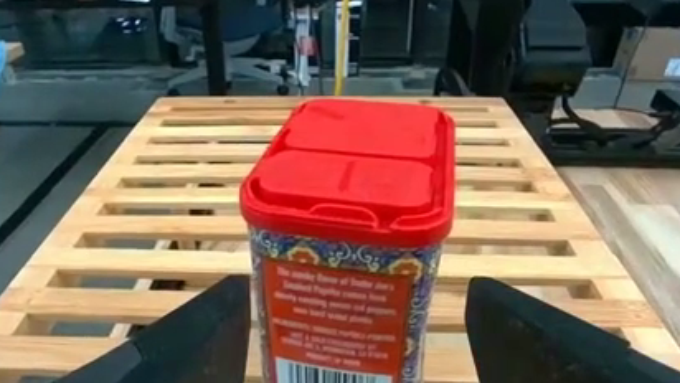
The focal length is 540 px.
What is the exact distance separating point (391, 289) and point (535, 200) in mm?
182

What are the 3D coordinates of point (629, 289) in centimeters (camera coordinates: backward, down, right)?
(-22.0, 4.0, 11.5)

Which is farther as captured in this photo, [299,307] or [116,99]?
[116,99]

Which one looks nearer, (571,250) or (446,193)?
(446,193)

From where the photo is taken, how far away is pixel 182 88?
3023mm

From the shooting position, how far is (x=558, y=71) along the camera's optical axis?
0.604 meters

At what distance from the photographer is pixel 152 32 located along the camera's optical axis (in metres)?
3.307

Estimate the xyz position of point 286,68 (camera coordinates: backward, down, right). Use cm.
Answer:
(-309.4, -70.5, -31.4)

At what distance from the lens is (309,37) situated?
118.18 inches

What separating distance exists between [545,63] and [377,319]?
1.785 ft

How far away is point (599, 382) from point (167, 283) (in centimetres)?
19.4

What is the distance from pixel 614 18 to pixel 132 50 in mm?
3006

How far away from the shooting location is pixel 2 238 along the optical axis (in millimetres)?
1800

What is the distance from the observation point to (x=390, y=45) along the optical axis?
3.423m

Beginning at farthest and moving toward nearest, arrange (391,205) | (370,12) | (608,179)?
(370,12), (608,179), (391,205)

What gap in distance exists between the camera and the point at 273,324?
13.2 cm

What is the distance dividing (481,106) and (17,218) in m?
2.013

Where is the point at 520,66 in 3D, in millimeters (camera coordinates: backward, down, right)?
(-605, -135, 196)

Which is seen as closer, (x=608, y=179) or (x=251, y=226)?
(x=251, y=226)

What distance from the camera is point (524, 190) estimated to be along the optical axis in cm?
29.9

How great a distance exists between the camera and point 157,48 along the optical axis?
130.76 inches

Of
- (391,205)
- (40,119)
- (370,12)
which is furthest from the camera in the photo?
(370,12)

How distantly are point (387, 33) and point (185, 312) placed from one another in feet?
11.404
